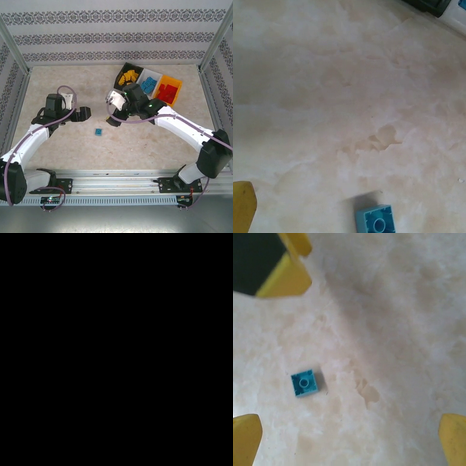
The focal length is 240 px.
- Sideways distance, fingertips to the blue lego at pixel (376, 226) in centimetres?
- right by 0.4 cm
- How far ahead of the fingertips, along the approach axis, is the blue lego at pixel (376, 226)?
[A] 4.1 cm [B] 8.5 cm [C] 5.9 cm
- B
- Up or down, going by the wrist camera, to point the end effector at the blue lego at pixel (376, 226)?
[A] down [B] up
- A
